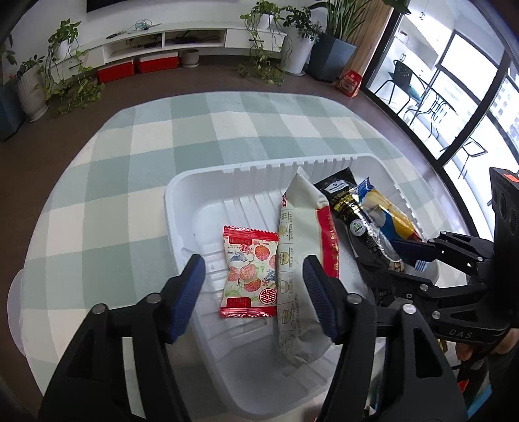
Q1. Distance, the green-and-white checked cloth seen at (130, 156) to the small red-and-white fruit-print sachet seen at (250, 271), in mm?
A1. approx. 186 mm

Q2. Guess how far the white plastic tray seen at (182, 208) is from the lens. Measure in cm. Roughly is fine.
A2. approx. 16 cm

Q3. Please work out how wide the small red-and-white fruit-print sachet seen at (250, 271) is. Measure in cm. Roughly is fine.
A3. approx. 4 cm

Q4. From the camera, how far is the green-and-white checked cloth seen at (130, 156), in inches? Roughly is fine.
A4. approx. 8 in

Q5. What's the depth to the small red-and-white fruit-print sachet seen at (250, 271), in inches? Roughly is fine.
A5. approx. 6 in

